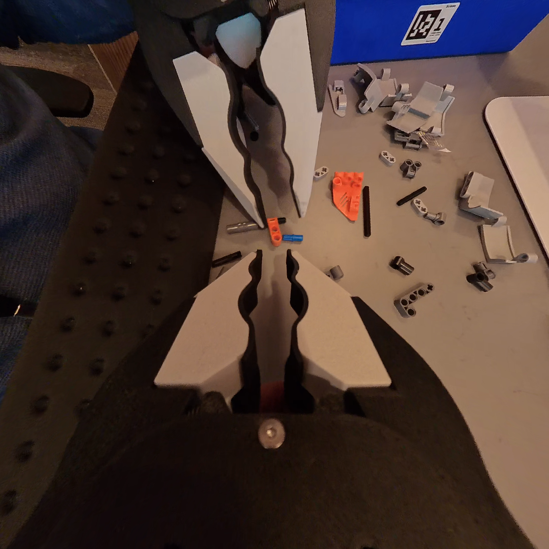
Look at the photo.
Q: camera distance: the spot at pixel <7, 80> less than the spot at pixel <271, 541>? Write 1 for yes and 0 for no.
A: 0
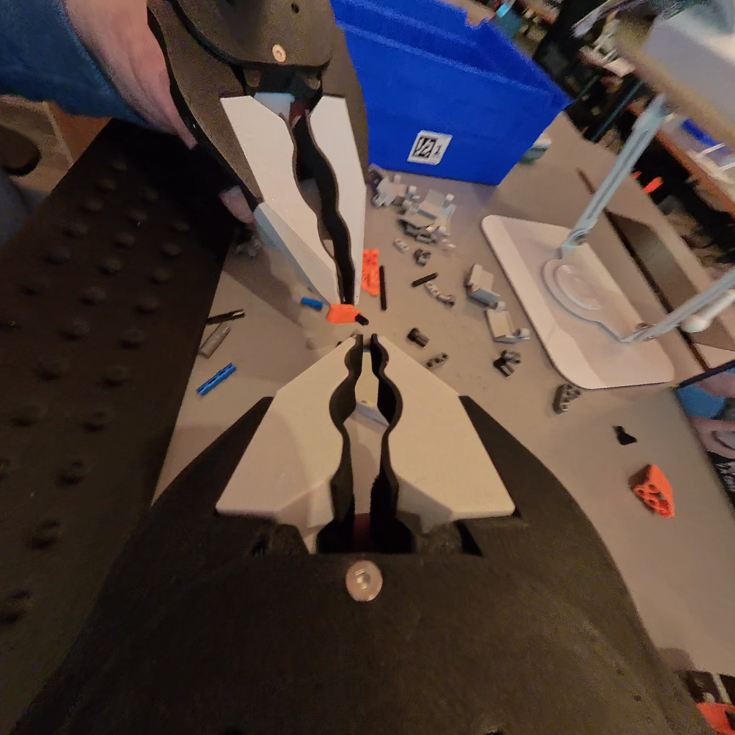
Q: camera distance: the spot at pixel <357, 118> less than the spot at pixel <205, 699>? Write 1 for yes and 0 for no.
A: 0
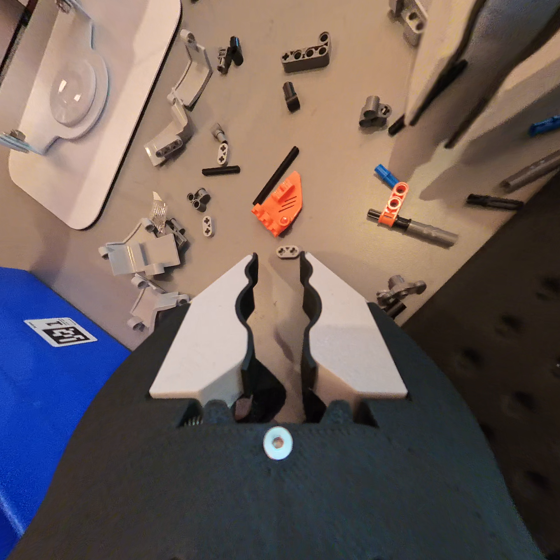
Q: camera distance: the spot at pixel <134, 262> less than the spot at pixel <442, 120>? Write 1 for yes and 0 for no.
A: 0
